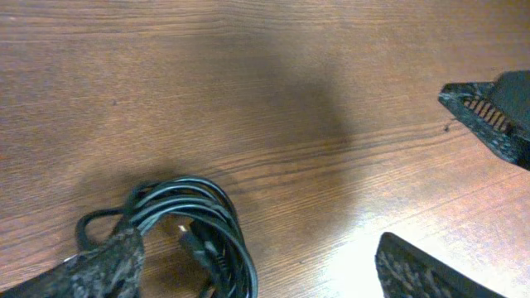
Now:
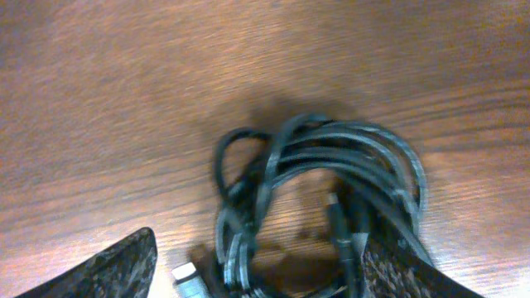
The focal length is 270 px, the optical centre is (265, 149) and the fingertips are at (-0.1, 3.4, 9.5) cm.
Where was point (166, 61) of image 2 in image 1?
[20, 142]
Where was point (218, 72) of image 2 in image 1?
[67, 149]
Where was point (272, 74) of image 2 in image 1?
[111, 149]
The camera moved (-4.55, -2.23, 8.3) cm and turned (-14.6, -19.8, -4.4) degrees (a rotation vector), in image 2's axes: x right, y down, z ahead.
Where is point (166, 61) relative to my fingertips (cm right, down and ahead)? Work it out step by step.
In image 1: (20, 142)
Lens distortion: small, but the shift is too small to rely on once the turn is undone
Estimated depth: about 15.1 cm
Right of the camera = (x - centre x) * depth / focal length = (166 - 265) * 15.1 / 270 = -5.5 cm
Down from the camera = (y - centre y) * depth / focal length = (61 - 149) * 15.1 / 270 = -4.9 cm
Offset = (right, down, depth) - fingertips = (-5.5, -4.9, 15.1) - (-0.1, 3.4, 9.5) = (-5.4, -8.3, 5.6) cm
Between the fingers? no
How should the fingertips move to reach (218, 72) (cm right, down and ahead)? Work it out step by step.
In image 1: (67, 149)
Lens distortion: small, but the shift is too small to rely on once the turn is undone
Estimated depth: about 15.1 cm
Right of the camera = (x - centre x) * depth / focal length = (218 - 265) * 15.1 / 270 = -2.6 cm
Down from the camera = (y - centre y) * depth / focal length = (72 - 149) * 15.1 / 270 = -4.3 cm
Offset = (right, down, depth) - fingertips = (-2.6, -4.3, 15.1) - (-0.1, 3.4, 9.5) = (-2.5, -7.7, 5.6) cm
Between the fingers? no
